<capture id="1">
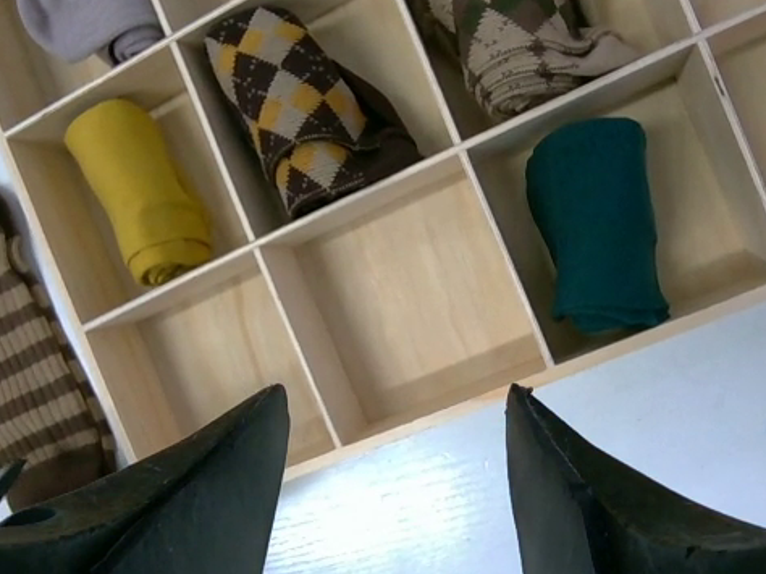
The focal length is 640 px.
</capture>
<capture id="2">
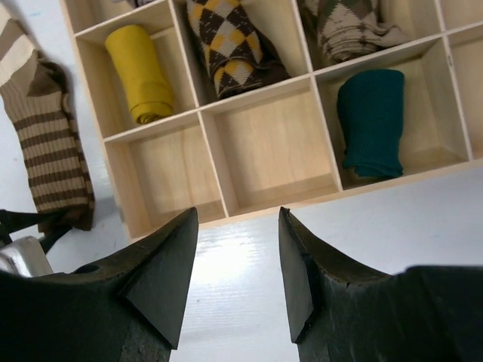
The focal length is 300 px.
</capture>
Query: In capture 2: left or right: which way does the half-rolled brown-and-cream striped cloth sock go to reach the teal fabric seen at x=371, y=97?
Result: right
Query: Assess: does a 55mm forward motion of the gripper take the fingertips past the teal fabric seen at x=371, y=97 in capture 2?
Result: no
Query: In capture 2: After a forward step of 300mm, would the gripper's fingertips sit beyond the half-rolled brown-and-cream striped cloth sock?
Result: yes
